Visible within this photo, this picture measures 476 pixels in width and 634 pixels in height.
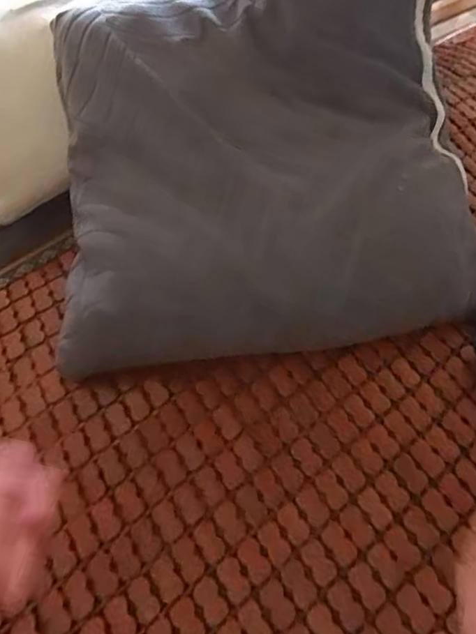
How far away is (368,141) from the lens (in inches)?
18.59

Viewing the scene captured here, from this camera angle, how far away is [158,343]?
0.486 meters

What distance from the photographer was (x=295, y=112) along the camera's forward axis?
0.467m

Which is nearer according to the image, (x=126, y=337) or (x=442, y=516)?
(x=442, y=516)

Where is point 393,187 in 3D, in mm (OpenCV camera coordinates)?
(145, -121, 466)

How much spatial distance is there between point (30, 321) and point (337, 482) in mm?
314

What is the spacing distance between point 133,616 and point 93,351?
7.49 inches

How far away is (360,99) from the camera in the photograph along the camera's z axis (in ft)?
1.540

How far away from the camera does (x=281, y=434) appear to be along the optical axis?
18.86 inches

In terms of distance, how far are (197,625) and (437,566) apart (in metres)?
0.173

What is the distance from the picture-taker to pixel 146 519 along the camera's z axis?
18.17 inches

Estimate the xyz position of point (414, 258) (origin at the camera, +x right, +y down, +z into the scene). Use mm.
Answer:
(157, -55, 459)

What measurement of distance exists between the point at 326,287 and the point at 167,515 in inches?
8.46

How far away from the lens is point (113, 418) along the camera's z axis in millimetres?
495

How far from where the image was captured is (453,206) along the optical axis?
0.475 meters

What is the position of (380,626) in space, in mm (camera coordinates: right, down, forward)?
(100, 199, 424)

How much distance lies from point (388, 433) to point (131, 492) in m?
0.210

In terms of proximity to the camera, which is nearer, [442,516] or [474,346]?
[442,516]

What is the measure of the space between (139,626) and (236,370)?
185 millimetres

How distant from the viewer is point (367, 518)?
44.8 cm
